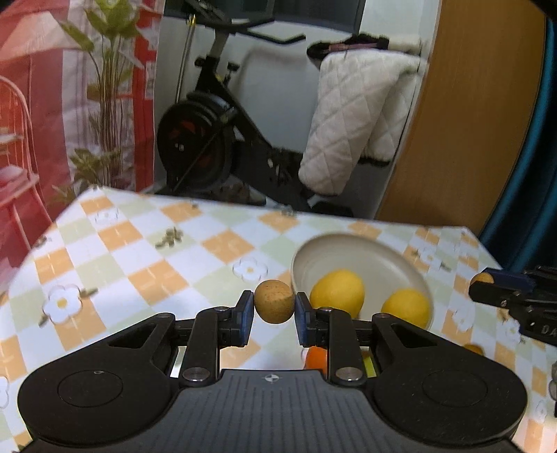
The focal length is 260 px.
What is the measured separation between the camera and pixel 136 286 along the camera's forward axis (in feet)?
0.873

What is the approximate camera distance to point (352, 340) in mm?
78

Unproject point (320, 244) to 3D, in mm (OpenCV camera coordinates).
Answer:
(67, 12, 357)

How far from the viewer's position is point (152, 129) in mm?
877

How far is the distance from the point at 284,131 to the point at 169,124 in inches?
22.86

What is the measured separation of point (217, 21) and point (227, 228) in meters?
0.772

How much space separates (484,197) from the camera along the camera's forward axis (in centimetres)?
51.6

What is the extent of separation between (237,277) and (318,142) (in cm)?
58.3

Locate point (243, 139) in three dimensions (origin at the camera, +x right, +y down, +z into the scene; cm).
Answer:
(-13.0, -42.5, 109.3)

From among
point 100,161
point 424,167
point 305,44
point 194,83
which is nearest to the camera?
point 424,167

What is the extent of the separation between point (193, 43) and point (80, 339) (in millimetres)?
1553

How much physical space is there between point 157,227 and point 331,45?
2.892 feet

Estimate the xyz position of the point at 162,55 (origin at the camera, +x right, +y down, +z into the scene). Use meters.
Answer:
(-0.574, -0.937, 1.030)

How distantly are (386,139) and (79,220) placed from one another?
0.812m

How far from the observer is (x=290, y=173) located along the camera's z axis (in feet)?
3.346

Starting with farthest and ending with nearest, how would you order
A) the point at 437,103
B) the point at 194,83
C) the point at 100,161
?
the point at 194,83 > the point at 100,161 > the point at 437,103

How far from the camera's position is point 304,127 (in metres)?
1.201

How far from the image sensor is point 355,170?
3.986 ft

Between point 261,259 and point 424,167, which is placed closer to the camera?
point 261,259

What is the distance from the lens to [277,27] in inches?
37.72

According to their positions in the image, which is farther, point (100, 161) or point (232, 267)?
point (100, 161)

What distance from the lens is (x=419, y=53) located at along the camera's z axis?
62.2cm

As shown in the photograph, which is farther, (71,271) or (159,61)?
(159,61)
